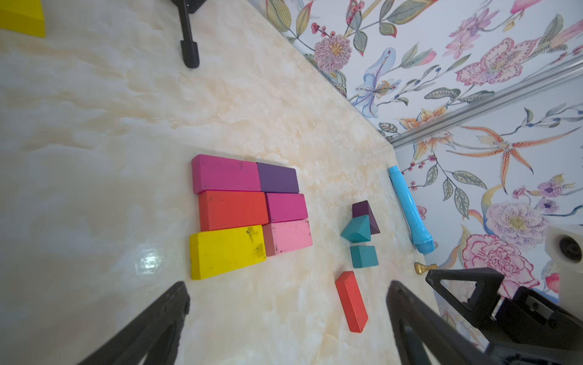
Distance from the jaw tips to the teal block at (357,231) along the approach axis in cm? 16.9 centimeters
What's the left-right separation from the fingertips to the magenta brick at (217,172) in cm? Left 6.0 centimeters
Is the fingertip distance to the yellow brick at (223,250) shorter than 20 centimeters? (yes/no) Yes
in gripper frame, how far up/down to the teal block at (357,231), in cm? Down 11.0 centimeters
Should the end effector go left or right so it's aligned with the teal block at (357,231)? Right
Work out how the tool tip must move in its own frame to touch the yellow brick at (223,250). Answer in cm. Left 5.0 centimeters, down 2.9 centimeters and forward 5.4 centimeters
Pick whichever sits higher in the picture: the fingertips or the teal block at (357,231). The teal block at (357,231)
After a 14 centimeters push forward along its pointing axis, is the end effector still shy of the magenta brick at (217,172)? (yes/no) No
